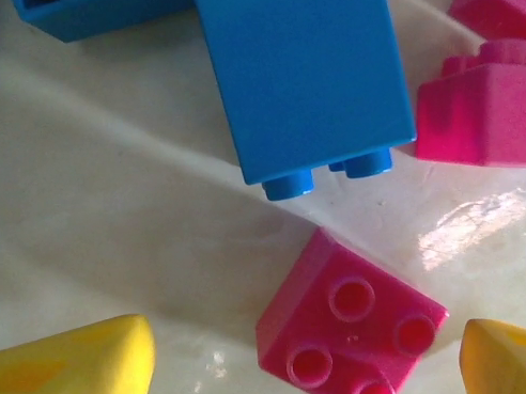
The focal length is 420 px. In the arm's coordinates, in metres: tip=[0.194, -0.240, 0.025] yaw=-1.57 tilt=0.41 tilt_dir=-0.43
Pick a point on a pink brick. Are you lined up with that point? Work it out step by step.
Pink brick: pixel (345, 331)
Spot straight below the gripper: (307, 339)
Error right in the image ≈ 0.007 m
Error up in the image ≈ 0.004 m
Image right, in the arm's axes = (cos(yaw), sin(yaw)) = (cos(-1.57), sin(-1.57)) = (0.001, -1.000)
Image up, in the arm's axes = (-sin(yaw), cos(yaw)) = (1.000, 0.001)
Move = error right · image right + error up · image up = 0.007 · (0.001, -1.000) + 0.004 · (1.000, 0.001) = (0.004, -0.007) m
New position = tip + move = (0.194, -0.240) + (0.004, -0.007) = (0.198, -0.247) m
Length of the move = √(0.004² + (-0.007)²) = 0.008 m
Lined up (within 0.02 m)? 0.008 < 0.02, so yes
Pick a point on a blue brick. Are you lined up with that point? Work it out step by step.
Blue brick: pixel (297, 28)
Spot straight below the gripper: (307, 339)
Error right in the image ≈ -0.005 m
Error up in the image ≈ 0.062 m
Image right, in the arm's axes = (cos(yaw), sin(yaw)) = (cos(-1.57), sin(-1.57)) = (0.001, -1.000)
Image up, in the arm's axes = (-sin(yaw), cos(yaw)) = (1.000, 0.001)
Move = error right · image right + error up · image up = -0.005 · (0.001, -1.000) + 0.062 · (1.000, 0.001) = (0.062, 0.005) m
New position = tip + move = (0.194, -0.240) + (0.062, 0.005) = (0.256, -0.235) m
Length of the move = √(0.062² + 0.005²) = 0.062 m
Lined up (within 0.02 m)? 0.062 ≥ 0.02, so no
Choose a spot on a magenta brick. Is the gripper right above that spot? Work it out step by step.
Magenta brick: pixel (497, 110)
Spot straight below the gripper: (307, 339)
Error right in the image ≈ 0.032 m
Error up in the image ≈ 0.050 m
Image right, in the arm's axes = (cos(yaw), sin(yaw)) = (cos(-1.57), sin(-1.57)) = (0.001, -1.000)
Image up, in the arm's axes = (-sin(yaw), cos(yaw)) = (1.000, 0.001)
Move = error right · image right + error up · image up = 0.032 · (0.001, -1.000) + 0.050 · (1.000, 0.001) = (0.050, -0.032) m
New position = tip + move = (0.194, -0.240) + (0.050, -0.032) = (0.244, -0.272) m
Length of the move = √(0.050² + (-0.032)²) = 0.059 m
Lined up (within 0.02 m)? 0.059 ≥ 0.02, so no
